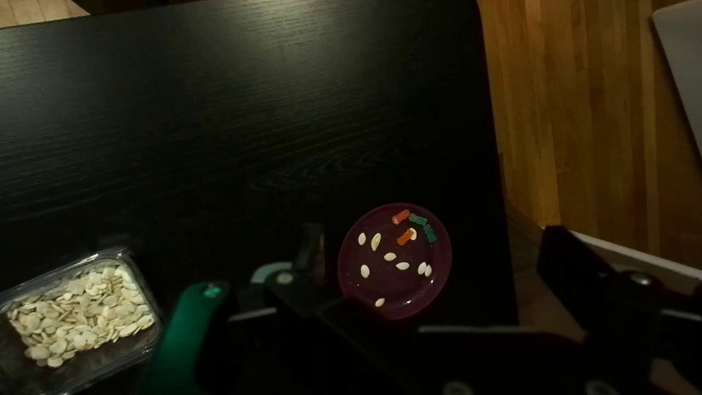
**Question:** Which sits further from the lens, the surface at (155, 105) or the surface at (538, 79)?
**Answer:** the surface at (538, 79)

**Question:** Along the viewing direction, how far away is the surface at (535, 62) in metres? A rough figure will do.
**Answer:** approx. 1.4 metres

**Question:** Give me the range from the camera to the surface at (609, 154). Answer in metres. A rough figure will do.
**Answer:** approx. 1.6 metres

